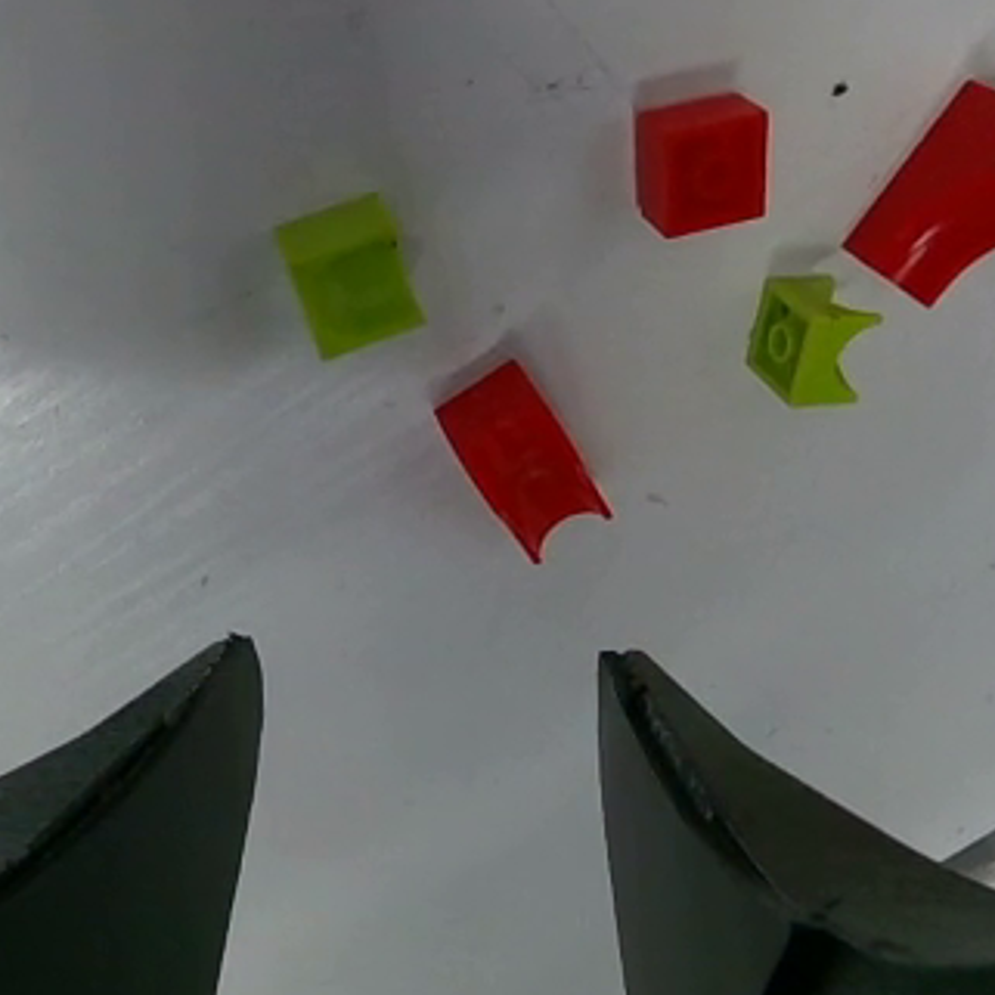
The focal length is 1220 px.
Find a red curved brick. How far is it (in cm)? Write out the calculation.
Position in the image: (522, 454)
Edges: (472, 383), (562, 521)
Apparent size = √((562 - 472)² + (521 - 383)²) = 165 px
True size ≈ 2.8 cm
Distance from the camera = focal length · true size / apparent size = 1220 · 2.8 / 165 = 20.7 cm
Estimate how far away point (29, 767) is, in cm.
10.1
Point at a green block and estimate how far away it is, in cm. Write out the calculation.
Position in the image: (348, 274)
Edges: (328, 210), (375, 341)
Apparent size = √((375 - 328)² + (341 - 210)²) = 139 px
True size ≈ 1.9 cm
Distance from the camera = focal length · true size / apparent size = 1220 · 1.9 / 139 = 16.7 cm
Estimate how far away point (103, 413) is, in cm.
17.7
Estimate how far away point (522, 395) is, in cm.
18.8
